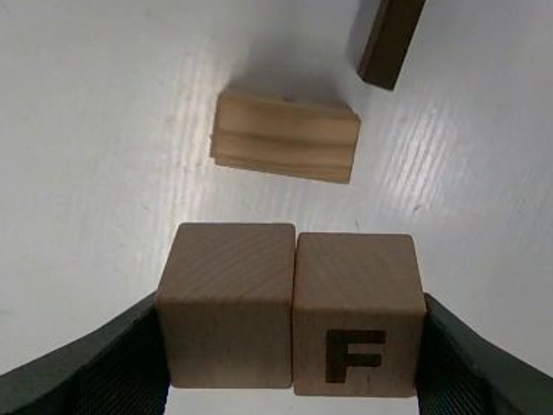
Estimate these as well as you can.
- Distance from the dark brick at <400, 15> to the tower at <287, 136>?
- 2.8 in
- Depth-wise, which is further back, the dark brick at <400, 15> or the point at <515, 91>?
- the point at <515, 91>
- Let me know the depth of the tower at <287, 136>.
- 9.7 in
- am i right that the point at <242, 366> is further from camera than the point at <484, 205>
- no
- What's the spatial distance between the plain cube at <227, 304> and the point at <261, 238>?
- 0.9 in
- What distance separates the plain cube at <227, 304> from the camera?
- 4.9 in
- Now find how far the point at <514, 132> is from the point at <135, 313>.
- 9.0 in
